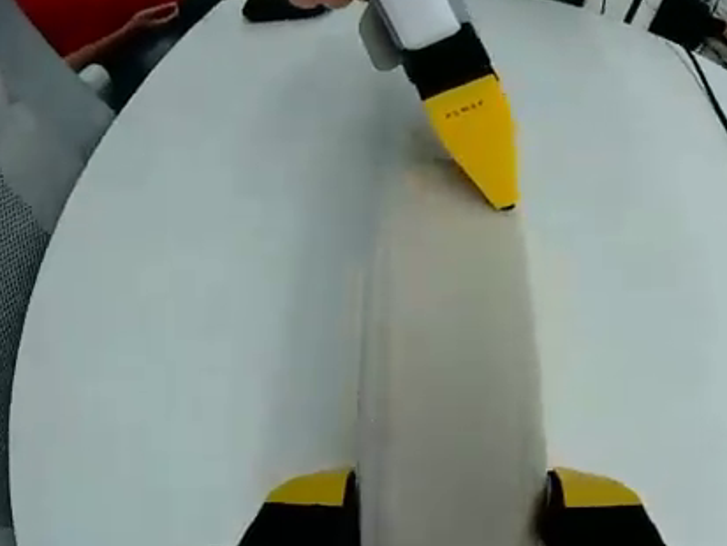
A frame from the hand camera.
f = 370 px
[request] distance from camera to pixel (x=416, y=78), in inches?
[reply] Roughly 4.9 in.
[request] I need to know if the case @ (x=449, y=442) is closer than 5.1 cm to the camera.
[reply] No.
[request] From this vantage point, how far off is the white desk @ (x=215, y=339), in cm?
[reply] Roughly 15.3 cm.
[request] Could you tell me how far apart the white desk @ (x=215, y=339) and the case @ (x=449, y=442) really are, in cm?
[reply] Roughly 10.9 cm.
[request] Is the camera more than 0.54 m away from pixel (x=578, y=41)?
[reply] No.
